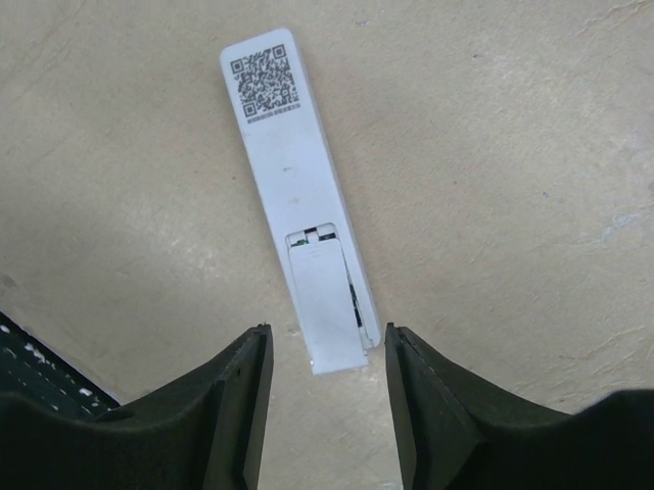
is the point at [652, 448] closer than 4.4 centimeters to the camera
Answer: yes
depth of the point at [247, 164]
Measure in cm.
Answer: 22.2 centimeters
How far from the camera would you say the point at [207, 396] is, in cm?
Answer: 8.3 centimeters
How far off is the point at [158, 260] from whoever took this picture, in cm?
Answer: 23.5 centimeters
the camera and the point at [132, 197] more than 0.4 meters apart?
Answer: no
